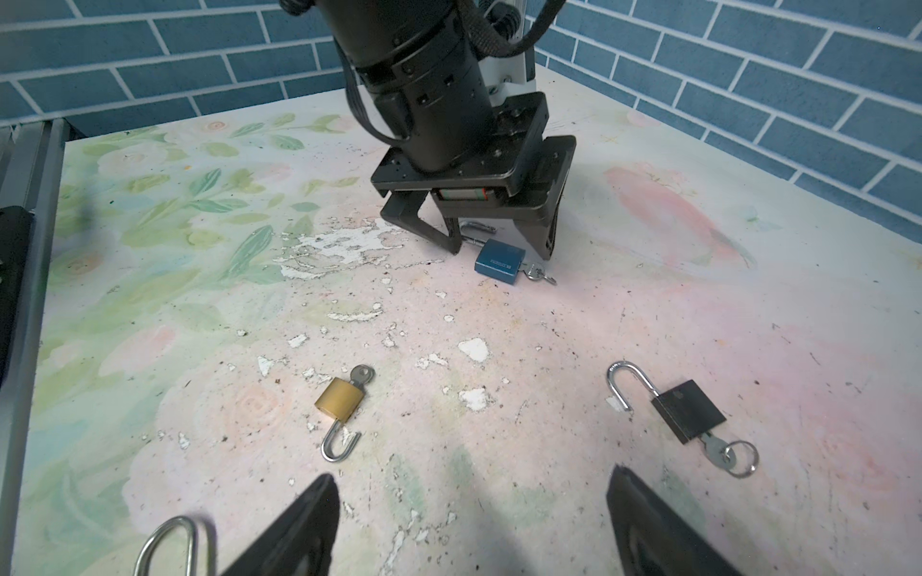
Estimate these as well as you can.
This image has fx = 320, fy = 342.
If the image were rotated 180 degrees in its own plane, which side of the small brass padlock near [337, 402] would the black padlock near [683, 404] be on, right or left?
left
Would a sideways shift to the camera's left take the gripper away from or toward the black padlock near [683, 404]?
away from
